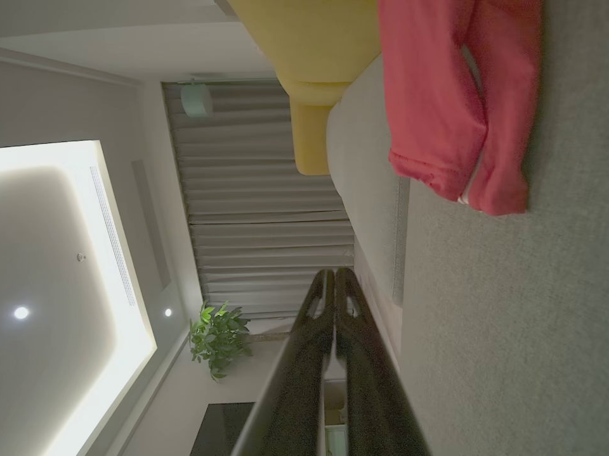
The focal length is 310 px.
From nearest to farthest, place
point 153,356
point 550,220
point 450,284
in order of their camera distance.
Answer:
point 550,220 → point 450,284 → point 153,356

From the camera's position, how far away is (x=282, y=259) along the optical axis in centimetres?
404.5

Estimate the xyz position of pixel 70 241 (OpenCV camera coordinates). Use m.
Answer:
(-1.934, 0.118, 2.722)

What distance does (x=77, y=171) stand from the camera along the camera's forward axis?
109.94 inches

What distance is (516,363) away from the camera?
156 mm

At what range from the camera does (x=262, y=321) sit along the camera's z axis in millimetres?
4254

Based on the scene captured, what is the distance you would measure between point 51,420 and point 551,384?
3257 mm

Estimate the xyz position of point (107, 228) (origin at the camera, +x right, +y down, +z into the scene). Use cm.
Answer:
(-182.9, 0.9, 306.3)

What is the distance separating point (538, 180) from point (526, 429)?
13.1 cm

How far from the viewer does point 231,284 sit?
13.717 feet

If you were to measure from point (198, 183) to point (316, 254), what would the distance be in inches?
64.41

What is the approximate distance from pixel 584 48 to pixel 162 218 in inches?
163.76

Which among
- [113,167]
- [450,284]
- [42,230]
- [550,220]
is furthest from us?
[113,167]

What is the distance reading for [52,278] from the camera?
2499 mm

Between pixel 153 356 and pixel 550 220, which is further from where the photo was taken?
pixel 153 356

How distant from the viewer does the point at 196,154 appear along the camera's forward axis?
3697mm

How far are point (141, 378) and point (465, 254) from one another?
3754 mm

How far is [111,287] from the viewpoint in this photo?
3.17 m

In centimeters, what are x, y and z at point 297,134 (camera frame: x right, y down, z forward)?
(-5.8, -81.3, 282.0)

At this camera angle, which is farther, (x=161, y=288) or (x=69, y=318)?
(x=161, y=288)

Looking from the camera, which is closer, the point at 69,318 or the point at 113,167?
the point at 69,318

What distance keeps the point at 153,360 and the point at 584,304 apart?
403.7 cm

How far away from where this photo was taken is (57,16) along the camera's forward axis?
162.8 centimetres
